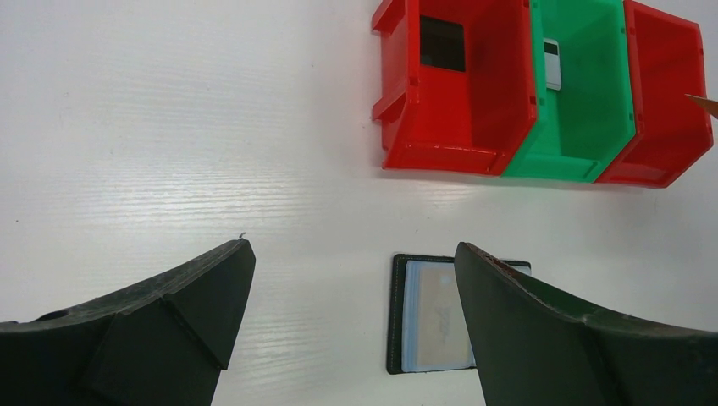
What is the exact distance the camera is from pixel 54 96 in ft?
0.837

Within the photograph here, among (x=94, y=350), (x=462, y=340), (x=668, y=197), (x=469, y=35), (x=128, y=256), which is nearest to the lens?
(x=94, y=350)

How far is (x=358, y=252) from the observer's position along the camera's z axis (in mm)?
320

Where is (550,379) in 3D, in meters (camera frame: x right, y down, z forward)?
(0.037, 0.034, 0.071)

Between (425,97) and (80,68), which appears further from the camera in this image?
(425,97)

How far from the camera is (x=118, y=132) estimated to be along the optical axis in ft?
0.874

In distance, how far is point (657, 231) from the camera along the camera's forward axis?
0.455m

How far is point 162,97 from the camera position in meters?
0.279

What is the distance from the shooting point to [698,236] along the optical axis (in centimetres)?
48.2

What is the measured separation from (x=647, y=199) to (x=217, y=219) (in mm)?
499

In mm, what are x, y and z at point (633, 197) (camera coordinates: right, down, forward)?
(331, -12, 447)

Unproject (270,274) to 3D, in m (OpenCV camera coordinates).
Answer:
(-0.075, 0.053, 0.293)

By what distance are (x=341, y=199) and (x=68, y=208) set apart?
0.648ft

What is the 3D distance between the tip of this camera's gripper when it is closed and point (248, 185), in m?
0.172

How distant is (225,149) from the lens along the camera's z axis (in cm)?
29.1

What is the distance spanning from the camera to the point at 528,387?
81 mm

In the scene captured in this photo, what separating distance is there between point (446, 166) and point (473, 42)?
14.6cm

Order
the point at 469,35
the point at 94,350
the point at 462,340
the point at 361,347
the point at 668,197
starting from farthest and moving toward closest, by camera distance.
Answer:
the point at 668,197 → the point at 469,35 → the point at 462,340 → the point at 361,347 → the point at 94,350

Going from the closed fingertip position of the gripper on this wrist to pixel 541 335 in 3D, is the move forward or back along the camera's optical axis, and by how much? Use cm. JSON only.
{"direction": "back", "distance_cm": 7.5}

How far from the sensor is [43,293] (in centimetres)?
24.2

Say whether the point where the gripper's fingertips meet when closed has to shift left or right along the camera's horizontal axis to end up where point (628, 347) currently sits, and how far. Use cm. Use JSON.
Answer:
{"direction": "right", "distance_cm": 4.1}

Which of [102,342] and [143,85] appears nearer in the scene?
[102,342]

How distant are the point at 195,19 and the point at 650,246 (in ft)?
1.806

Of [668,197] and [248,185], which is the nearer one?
[248,185]

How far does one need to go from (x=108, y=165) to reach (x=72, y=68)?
0.074m

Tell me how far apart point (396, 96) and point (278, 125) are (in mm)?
100

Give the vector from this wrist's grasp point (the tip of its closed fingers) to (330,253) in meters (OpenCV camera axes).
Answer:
(-0.024, 0.022, 0.162)
